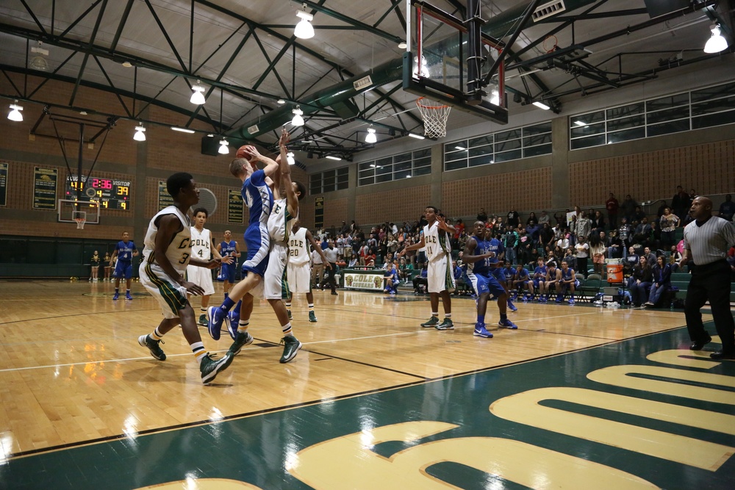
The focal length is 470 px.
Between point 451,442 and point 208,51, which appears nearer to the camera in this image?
point 451,442

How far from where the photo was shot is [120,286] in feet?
64.1

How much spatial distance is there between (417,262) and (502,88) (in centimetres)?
1223

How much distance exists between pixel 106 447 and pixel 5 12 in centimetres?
2094

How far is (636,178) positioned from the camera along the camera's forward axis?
57.6 ft

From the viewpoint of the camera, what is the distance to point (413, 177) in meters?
25.2

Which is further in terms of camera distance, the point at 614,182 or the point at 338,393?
the point at 614,182

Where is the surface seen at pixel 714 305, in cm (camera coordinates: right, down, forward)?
(368, 64, 493)

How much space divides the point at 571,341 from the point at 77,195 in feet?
77.9

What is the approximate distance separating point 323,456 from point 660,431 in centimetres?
190

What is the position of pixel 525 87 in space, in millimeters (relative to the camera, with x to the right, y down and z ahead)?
(6156, -6142, 18172)

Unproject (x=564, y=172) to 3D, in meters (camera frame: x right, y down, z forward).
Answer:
(8.20, -3.03, 19.41)

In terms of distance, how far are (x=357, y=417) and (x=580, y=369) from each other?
249cm

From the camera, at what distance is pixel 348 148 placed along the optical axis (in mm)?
27359

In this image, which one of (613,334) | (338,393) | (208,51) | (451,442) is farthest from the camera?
(208,51)

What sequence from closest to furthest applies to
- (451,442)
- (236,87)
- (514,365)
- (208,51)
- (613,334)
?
1. (451,442)
2. (514,365)
3. (613,334)
4. (236,87)
5. (208,51)

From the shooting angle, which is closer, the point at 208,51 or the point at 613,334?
the point at 613,334

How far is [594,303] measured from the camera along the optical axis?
43.1 ft

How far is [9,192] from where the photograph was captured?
22.2 m

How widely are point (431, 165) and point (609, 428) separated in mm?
22474

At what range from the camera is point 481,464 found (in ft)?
7.03

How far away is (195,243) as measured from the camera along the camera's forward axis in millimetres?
7484

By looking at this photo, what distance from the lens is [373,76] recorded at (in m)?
15.5
